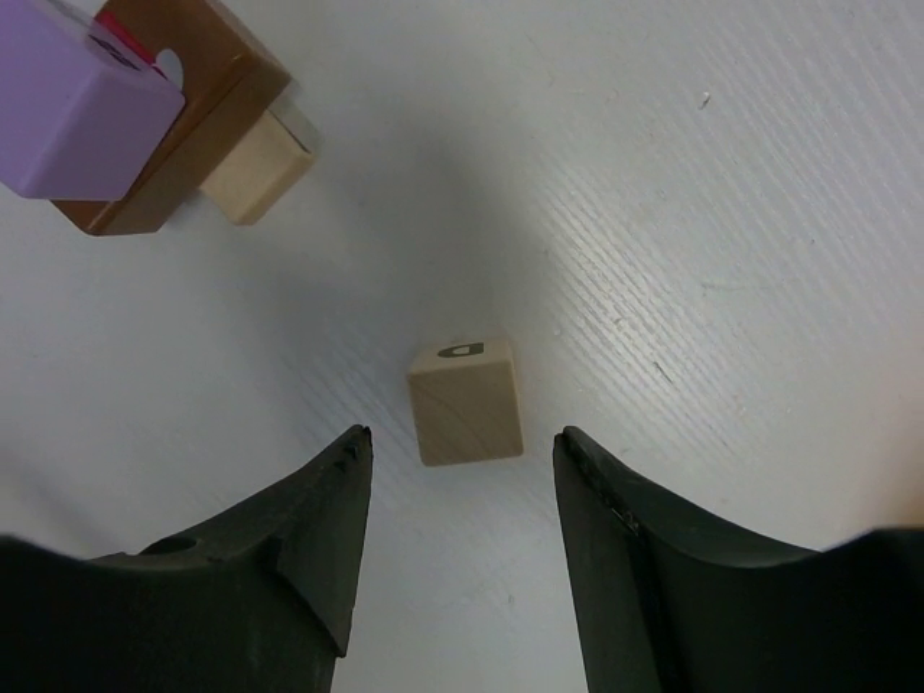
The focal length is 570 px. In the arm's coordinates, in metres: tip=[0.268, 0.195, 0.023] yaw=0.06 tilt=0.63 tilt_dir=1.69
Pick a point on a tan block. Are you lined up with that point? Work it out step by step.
Tan block: pixel (464, 383)
Where the gripper would land if it went straight down: (463, 424)
Offset right in the image ≈ 0.000 m
Offset up in the image ≈ 0.012 m
Image right, in the arm's axes = (cos(yaw), sin(yaw)) = (cos(0.06), sin(0.06)) = (0.998, 0.060)
Image up, in the arm's axes = (-sin(yaw), cos(yaw)) = (-0.060, 0.998)
Move = offset right × image right + offset up × image up = 0.000 × (0.998, 0.060) + 0.012 × (-0.060, 0.998) = (-0.001, 0.012) m
Target = tip + move = (0.268, 0.195) + (-0.001, 0.012) = (0.267, 0.207) m
Length of the move = √((-0.001)² + 0.012²) = 0.012 m
Lined up (within 0.02 m)? 0.012 < 0.02, so yes
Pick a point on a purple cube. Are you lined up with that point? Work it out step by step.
Purple cube: pixel (88, 111)
Where the gripper would land if it went straight down: (463, 424)
Offset right in the image ≈ -0.066 m
Offset up in the image ≈ 0.077 m
Image right, in the arm's axes = (cos(yaw), sin(yaw)) = (cos(0.06), sin(0.06)) = (0.998, 0.060)
Image up, in the arm's axes = (-sin(yaw), cos(yaw)) = (-0.060, 0.998)
Move = offset right × image right + offset up × image up = -0.066 × (0.998, 0.060) + 0.077 × (-0.060, 0.998) = (-0.070, 0.073) m
Target = tip + move = (0.268, 0.195) + (-0.070, 0.073) = (0.198, 0.268) m
Length of the move = √((-0.070)² + 0.073²) = 0.101 m
Lined up (within 0.02 m)? 0.101 ≥ 0.02, so no
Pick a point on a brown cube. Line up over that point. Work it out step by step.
Brown cube: pixel (233, 78)
Where the gripper would land if it went straight down: (463, 424)
Offset right in the image ≈ -0.052 m
Offset up in the image ≈ 0.089 m
Image right, in the arm's axes = (cos(yaw), sin(yaw)) = (cos(0.06), sin(0.06)) = (0.998, 0.060)
Image up, in the arm's axes = (-sin(yaw), cos(yaw)) = (-0.060, 0.998)
Move = offset right × image right + offset up × image up = -0.052 × (0.998, 0.060) + 0.089 × (-0.060, 0.998) = (-0.057, 0.086) m
Target = tip + move = (0.268, 0.195) + (-0.057, 0.086) = (0.211, 0.281) m
Length of the move = √((-0.057)² + 0.086²) = 0.103 m
Already lined up (within 0.02 m)? 0.103 ≥ 0.02, so no
